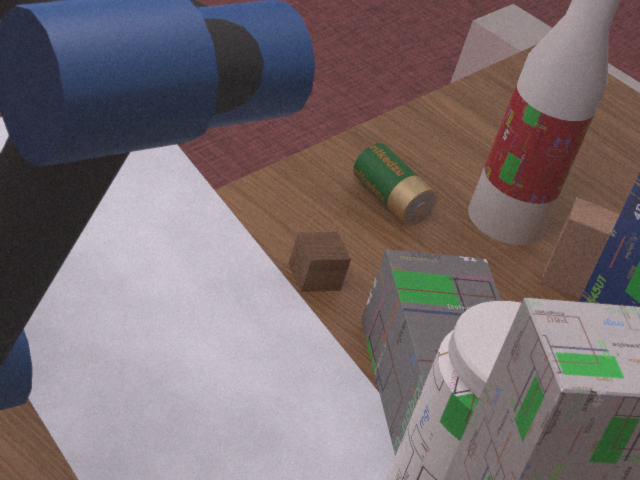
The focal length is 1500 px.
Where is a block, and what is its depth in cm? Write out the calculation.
Position in the image: (319, 261)
Opposite edges: (319, 232), (319, 290)
Size in pixels = 290 - 232 = 58 px
Real size ≈ 4.0 cm
Distance from the camera = focal length · real size / size in pixels = 1500 · 4.0 / 58 = 103.4 cm
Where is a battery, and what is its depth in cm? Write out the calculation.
Position in the image: (395, 184)
Opposite edges: (363, 151), (427, 216)
Size in pixels = √((427 - 363)² + (216 - 151)²) = 91 px
Real size ≈ 6.8 cm
Distance from the camera = focal length · real size / size in pixels = 1500 · 6.8 / 91 = 112.1 cm
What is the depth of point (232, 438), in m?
0.899
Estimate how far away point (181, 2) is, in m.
0.502
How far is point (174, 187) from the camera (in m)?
1.078
